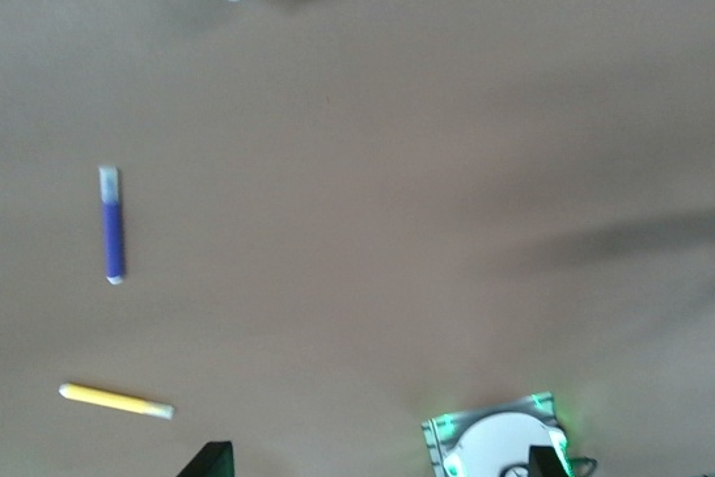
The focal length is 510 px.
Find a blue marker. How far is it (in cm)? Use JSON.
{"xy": [109, 177], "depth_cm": 52.1}
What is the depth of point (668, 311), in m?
0.689
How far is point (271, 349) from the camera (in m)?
0.647
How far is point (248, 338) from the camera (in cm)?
63.6
